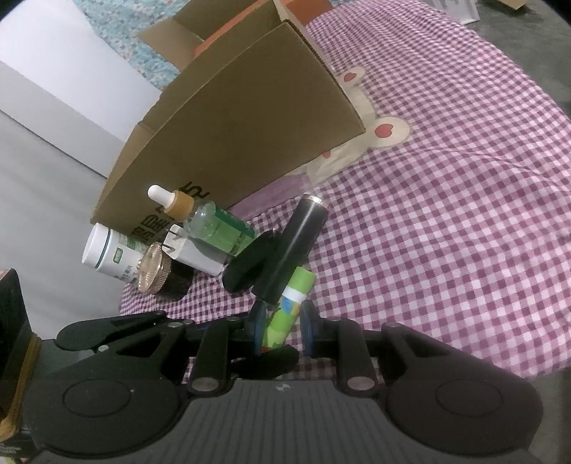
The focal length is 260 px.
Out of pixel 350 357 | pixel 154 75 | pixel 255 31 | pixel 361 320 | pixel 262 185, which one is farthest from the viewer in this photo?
pixel 154 75

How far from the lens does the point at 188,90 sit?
0.33m

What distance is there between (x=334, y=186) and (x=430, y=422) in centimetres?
17.2

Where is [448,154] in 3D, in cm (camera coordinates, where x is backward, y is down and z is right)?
(-14.1, -5.7, 10.6)

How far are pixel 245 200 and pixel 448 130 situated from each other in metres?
0.19

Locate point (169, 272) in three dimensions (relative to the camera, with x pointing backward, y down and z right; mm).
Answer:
(-242, 28, -111)

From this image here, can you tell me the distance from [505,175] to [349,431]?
155 millimetres

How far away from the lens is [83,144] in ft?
2.86

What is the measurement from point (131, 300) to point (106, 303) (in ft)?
2.88

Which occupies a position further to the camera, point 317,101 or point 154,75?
point 154,75

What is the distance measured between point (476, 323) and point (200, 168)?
0.736ft

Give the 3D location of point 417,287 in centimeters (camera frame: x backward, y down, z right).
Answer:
(-12.8, 2.3, 7.0)

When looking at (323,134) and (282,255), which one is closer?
(282,255)

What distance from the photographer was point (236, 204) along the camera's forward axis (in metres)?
0.26

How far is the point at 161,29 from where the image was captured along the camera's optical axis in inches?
21.67

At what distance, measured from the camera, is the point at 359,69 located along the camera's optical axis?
0.23 metres

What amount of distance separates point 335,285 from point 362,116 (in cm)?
14.4

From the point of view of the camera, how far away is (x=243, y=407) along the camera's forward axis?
0.155 ft

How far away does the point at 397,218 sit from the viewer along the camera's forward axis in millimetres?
151

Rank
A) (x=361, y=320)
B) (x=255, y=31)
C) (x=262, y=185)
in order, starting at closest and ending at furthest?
1. (x=361, y=320)
2. (x=262, y=185)
3. (x=255, y=31)

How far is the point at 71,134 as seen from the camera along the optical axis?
0.81m

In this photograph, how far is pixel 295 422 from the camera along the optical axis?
0.141 ft
